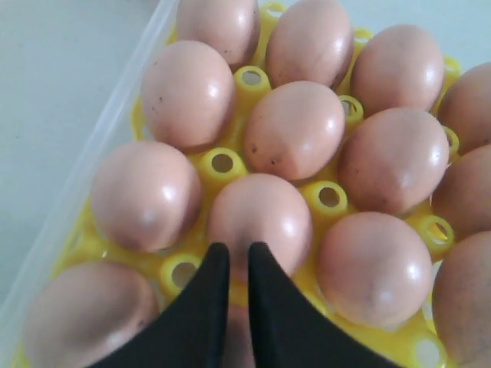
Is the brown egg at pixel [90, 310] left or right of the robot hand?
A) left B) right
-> A
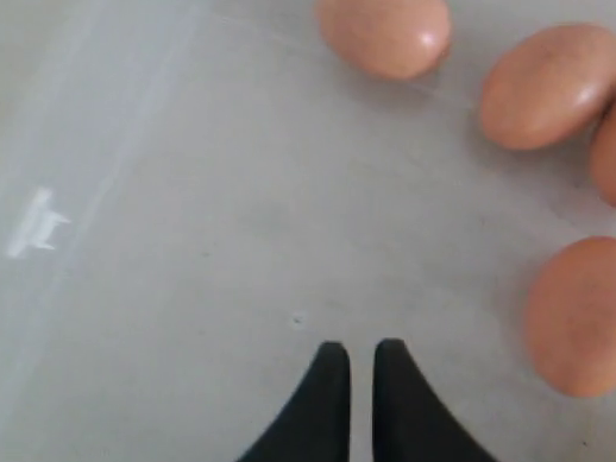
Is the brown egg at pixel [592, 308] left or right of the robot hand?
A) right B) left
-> A
